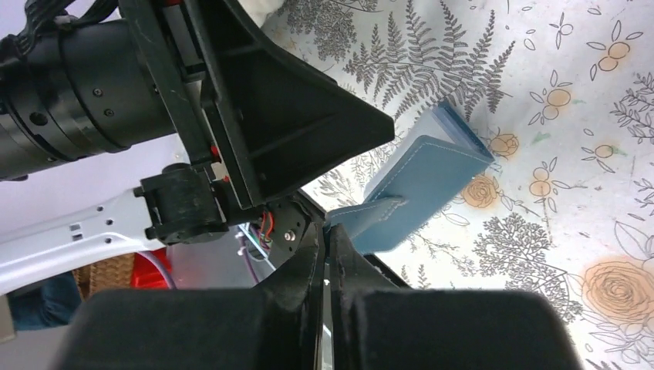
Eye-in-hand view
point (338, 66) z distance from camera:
34.2 centimeters
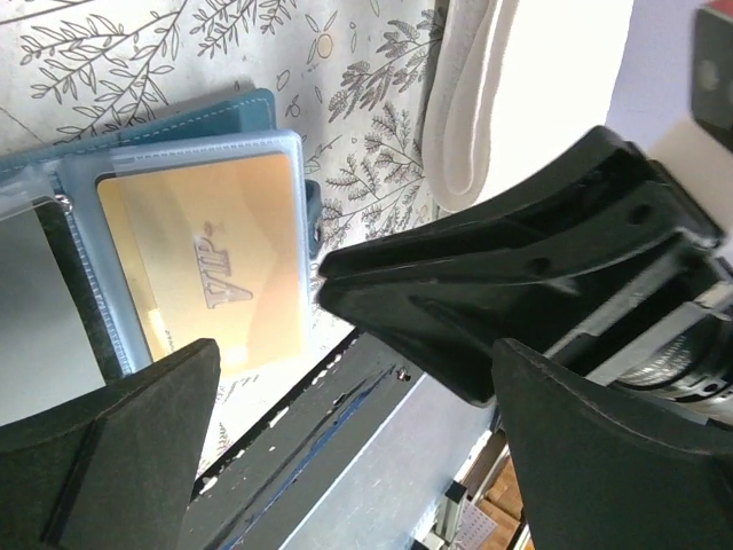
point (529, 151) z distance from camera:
29.8 centimeters
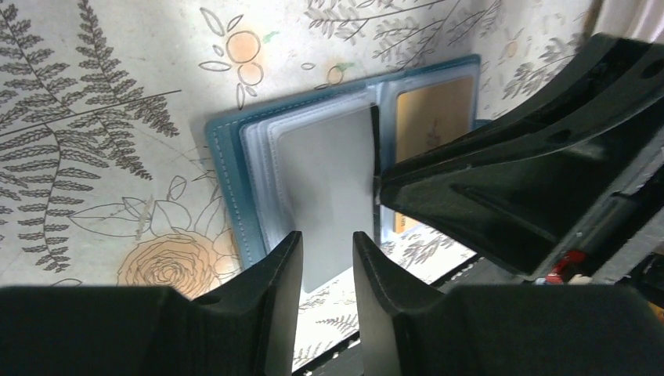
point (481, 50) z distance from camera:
19.6 centimeters
